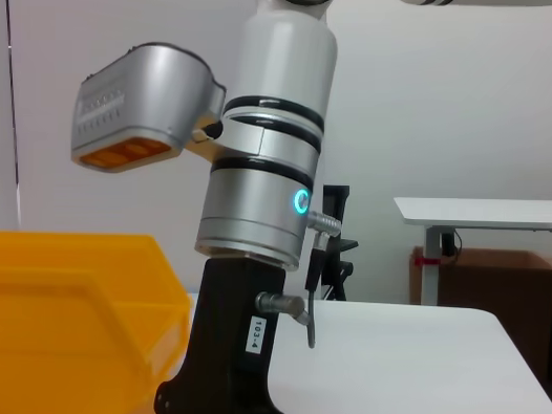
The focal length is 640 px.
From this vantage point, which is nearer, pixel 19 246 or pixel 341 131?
pixel 19 246

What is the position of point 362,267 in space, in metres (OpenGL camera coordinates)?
(0.359, -0.253, -2.663)

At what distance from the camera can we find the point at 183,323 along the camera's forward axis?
53.5cm

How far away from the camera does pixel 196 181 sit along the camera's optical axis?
82.9cm

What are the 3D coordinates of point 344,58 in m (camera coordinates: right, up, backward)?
(0.269, 0.586, -2.555)

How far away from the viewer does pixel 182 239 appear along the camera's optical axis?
840 mm

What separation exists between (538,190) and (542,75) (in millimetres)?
437

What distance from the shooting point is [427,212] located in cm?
206.9

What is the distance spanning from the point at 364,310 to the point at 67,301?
0.400 metres

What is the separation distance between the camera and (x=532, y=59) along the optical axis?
2.513m

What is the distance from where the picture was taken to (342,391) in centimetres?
52.4

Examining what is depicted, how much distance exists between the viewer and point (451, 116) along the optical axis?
2.556m

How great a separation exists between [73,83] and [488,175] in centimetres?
206.3

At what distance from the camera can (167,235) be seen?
2.760 feet

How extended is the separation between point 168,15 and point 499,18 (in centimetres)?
201.6

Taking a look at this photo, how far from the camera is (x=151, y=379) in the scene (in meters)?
0.439

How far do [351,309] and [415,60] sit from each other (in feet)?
6.478

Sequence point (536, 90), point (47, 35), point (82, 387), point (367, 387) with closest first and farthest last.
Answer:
point (82, 387), point (367, 387), point (47, 35), point (536, 90)

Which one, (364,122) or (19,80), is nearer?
(19,80)

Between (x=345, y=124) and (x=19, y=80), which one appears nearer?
(x=19, y=80)

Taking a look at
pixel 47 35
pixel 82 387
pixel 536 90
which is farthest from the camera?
pixel 536 90

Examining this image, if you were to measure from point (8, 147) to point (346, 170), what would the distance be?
6.222 ft

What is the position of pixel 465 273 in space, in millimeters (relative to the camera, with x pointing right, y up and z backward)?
(672, -236, -2308)
